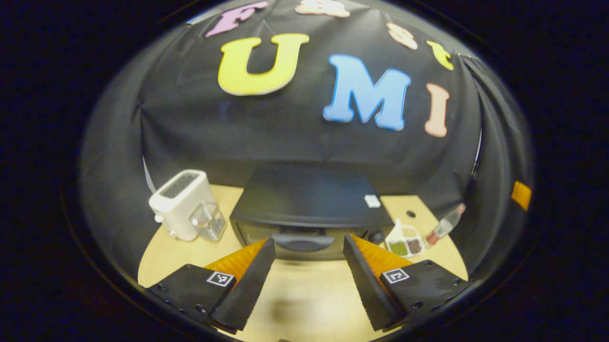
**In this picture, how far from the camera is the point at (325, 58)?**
40.4 centimetres

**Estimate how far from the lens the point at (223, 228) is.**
42.2 centimetres

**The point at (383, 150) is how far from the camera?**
59.3 centimetres

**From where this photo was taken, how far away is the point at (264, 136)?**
55.6 centimetres

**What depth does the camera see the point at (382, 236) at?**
27.9 centimetres

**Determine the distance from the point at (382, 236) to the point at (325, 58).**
65.5 centimetres

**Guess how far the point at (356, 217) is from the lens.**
28.7 centimetres

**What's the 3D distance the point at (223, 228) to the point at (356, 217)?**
41.1 centimetres

